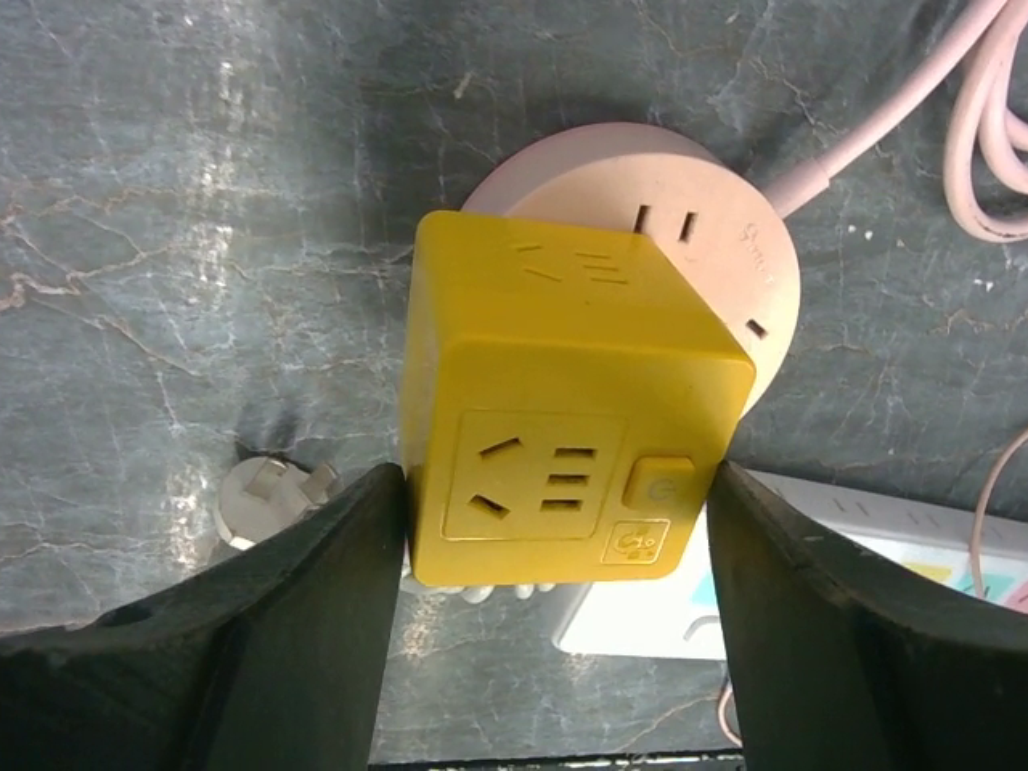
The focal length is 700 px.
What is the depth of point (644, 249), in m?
0.161
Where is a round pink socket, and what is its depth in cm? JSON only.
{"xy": [725, 225], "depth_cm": 17.6}
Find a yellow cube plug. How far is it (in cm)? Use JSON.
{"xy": [564, 402], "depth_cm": 11.8}
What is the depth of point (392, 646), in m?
0.278
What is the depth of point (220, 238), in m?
0.177
